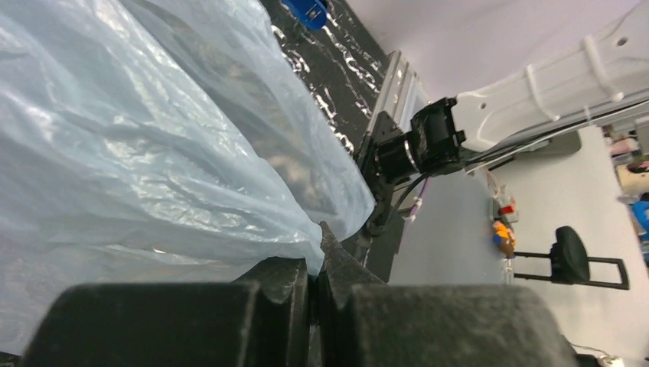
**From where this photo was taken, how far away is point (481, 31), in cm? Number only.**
59.1

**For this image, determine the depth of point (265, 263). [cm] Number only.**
9.2

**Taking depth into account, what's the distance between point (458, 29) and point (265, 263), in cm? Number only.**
65.3

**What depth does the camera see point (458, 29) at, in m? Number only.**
0.600

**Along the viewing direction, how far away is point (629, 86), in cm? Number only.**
29.0

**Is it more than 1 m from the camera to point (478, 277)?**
No.

